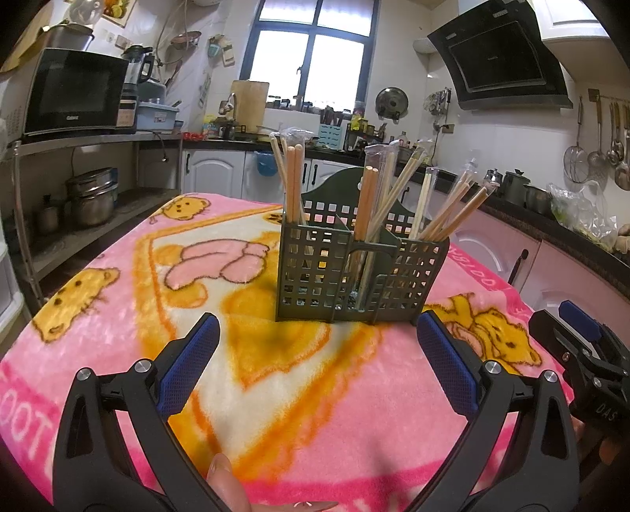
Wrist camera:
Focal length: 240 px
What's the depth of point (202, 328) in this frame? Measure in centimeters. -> roughly 9.4 centimeters
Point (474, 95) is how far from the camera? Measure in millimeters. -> roughly 1024 millimeters
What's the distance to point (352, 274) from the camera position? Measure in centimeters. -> roughly 23.7 centimeters
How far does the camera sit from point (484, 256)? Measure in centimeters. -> roughly 57.2 centimeters
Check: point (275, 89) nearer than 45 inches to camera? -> nope
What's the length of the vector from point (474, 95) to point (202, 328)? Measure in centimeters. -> roughly 170.8 centimeters
